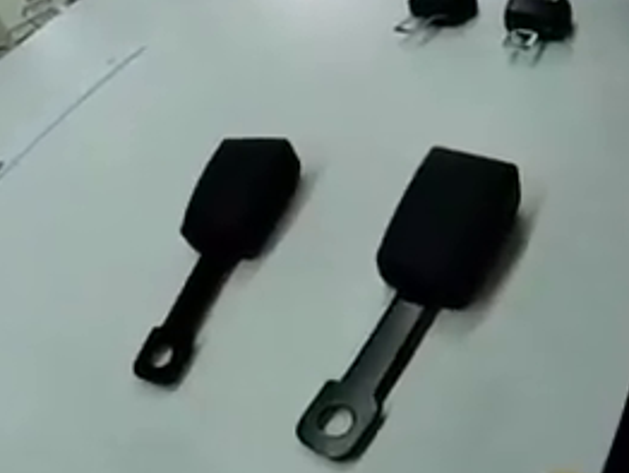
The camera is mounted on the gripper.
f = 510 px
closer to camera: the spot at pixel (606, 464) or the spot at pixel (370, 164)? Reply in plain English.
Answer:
Between the spot at pixel (606, 464) and the spot at pixel (370, 164), the one more in the foreground is the spot at pixel (606, 464).
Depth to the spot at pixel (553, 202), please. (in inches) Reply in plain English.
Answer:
The spot at pixel (553, 202) lies at roughly 9.7 inches from the camera.
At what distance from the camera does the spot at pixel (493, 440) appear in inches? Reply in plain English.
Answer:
Judging by eye, the spot at pixel (493, 440) is 7.1 inches from the camera.
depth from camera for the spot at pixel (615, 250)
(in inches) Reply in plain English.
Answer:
The z-distance from the camera to the spot at pixel (615, 250) is 8.6 inches.
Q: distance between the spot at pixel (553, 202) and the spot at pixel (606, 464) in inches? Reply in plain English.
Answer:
The distance separating the spot at pixel (553, 202) and the spot at pixel (606, 464) is roughly 5.4 inches.
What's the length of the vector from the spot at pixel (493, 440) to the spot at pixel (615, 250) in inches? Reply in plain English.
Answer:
As the crow flies, the spot at pixel (493, 440) to the spot at pixel (615, 250) is 4.4 inches.
